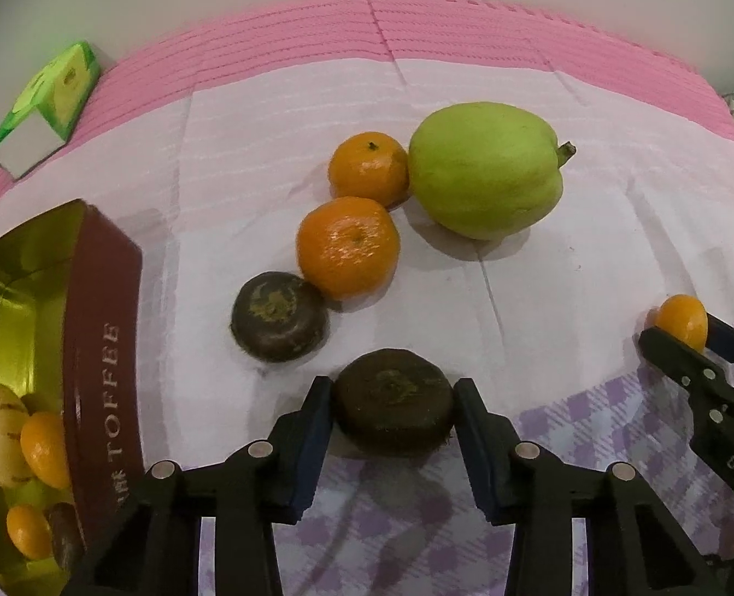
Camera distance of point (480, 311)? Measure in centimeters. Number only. 14.2
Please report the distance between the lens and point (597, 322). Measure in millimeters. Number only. 140
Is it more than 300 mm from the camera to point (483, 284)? no
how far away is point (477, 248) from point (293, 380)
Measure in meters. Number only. 0.101
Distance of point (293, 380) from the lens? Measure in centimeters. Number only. 13.2
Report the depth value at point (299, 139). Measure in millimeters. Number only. 173
